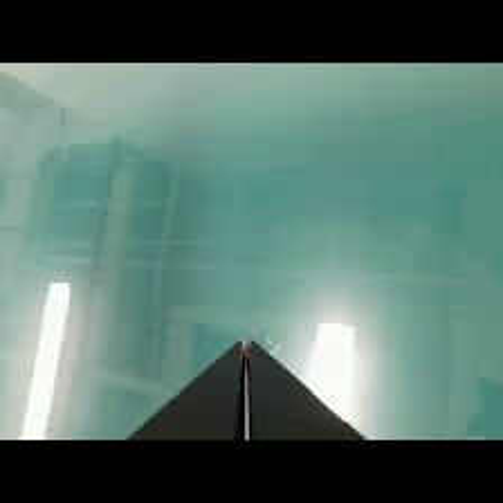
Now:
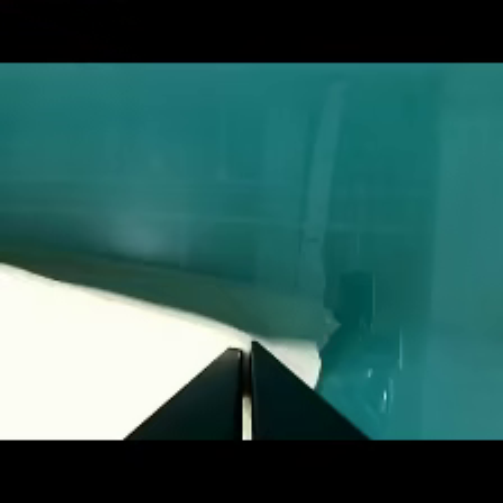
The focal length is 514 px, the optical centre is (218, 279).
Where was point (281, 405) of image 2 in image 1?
on the gripper
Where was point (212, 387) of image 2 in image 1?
on the gripper
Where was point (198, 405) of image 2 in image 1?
on the gripper
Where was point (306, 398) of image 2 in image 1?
on the gripper
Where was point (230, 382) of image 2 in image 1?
on the gripper
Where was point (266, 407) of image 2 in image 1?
on the gripper
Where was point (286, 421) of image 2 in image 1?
on the gripper
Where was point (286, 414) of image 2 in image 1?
on the gripper
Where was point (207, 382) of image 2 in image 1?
on the gripper
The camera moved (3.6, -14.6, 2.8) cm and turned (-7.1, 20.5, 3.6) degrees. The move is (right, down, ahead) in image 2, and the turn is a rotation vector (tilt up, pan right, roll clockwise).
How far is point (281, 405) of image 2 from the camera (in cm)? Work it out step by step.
Same point in image 1: it moves with the camera, so can't triangulate
Depth by eye ≈ 11.7 cm
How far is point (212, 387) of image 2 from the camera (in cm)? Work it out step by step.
Same point in image 1: it moves with the camera, so can't triangulate
Depth by eye ≈ 12.9 cm
